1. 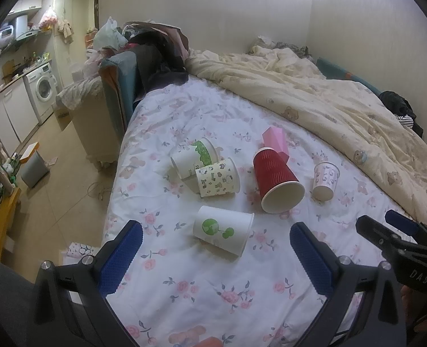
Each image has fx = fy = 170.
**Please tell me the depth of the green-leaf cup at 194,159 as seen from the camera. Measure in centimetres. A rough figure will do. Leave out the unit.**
34

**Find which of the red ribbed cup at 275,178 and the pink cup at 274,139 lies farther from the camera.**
pink cup

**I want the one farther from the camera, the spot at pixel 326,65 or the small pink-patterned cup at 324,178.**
spot at pixel 326,65

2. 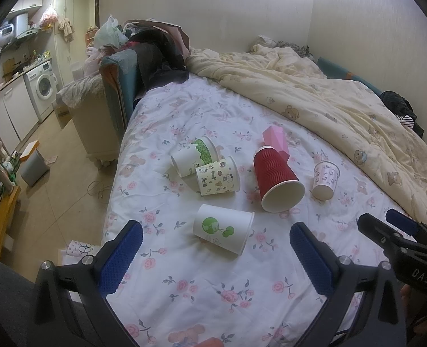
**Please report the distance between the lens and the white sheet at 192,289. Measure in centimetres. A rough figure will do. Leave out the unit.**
21

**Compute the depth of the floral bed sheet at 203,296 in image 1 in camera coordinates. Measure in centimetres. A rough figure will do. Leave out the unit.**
20

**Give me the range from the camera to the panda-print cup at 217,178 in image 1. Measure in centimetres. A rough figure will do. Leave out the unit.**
31

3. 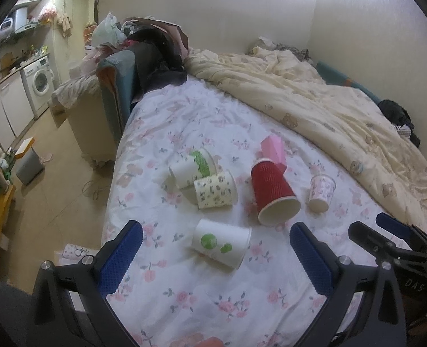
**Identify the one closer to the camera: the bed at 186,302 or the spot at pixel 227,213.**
bed at 186,302

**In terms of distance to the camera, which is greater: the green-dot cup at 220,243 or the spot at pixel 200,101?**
spot at pixel 200,101

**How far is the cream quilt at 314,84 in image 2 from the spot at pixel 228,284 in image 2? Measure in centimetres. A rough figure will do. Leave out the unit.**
102

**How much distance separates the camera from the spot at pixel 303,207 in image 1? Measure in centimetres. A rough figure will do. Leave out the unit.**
33

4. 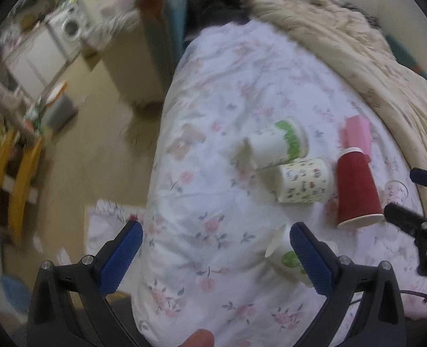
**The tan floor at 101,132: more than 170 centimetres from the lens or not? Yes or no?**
no

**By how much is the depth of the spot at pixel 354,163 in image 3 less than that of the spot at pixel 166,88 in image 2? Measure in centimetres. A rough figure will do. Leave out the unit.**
22

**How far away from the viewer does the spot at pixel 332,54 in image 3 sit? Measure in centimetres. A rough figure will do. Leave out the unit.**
104

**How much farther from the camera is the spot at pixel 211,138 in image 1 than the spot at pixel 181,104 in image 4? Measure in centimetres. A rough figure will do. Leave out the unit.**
16

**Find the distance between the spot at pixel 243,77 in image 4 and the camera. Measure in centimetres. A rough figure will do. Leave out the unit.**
35

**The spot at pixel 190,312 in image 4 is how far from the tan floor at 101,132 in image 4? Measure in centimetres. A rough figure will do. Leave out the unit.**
106

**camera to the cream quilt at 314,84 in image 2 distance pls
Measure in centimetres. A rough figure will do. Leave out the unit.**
77

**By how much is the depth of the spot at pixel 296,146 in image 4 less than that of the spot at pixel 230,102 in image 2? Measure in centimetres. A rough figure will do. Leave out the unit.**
40

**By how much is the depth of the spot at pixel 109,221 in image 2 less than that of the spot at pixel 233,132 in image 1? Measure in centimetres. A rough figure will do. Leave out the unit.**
24

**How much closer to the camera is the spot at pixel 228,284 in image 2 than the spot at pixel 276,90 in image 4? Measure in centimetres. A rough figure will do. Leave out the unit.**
11

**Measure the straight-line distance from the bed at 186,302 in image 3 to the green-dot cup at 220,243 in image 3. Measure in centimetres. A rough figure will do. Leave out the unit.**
11

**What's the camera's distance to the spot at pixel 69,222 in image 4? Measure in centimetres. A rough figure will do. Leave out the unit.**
69

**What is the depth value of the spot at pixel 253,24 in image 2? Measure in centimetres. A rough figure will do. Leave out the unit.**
115

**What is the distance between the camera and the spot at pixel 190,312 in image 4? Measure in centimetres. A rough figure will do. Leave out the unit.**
17

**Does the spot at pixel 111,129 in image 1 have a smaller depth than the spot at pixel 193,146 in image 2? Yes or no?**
no

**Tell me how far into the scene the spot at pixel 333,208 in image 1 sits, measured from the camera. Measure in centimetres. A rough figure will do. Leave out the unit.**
33

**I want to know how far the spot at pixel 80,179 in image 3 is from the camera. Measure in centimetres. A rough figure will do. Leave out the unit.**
89

